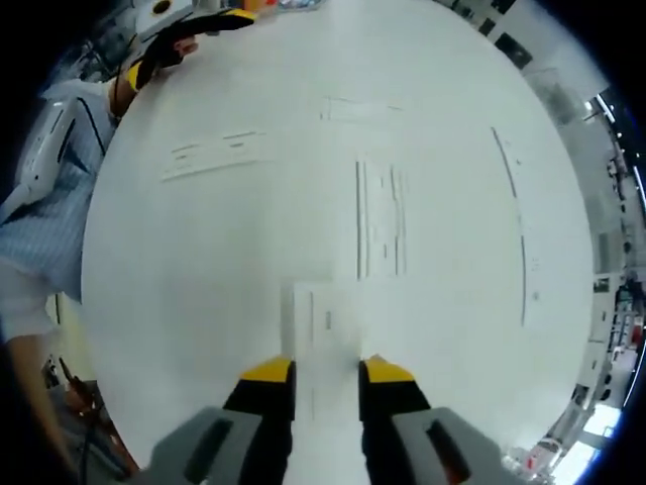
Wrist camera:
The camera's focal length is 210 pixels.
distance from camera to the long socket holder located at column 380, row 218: 17 centimetres
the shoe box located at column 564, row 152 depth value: Not in the image
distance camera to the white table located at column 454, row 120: 20 centimetres
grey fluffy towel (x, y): Grey fluffy towel not found
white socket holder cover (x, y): column 325, row 329
